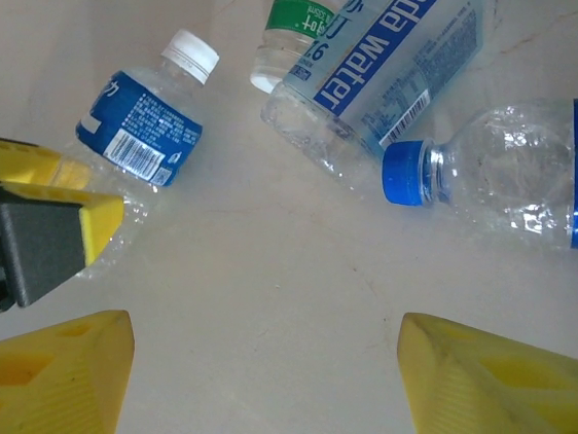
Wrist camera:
Input: how wide the white cap @ <187, 50> is?
A) 39 millimeters
B) 19 millimeters
Output: B
Input: What's the camera depth reading for the white cap @ <187, 50>?
A) 378 millimeters
B) 231 millimeters
C) 86 millimeters
D) 141 millimeters
Output: B
Input: what length is the white cap @ <187, 50>
A) 56 millimeters
B) 8 millimeters
C) 15 millimeters
D) 29 millimeters
Output: D
Input: Estimate depth: the blue-labelled bottle @ <512, 172>.
A) 87 millimeters
B) 145 millimeters
Output: B
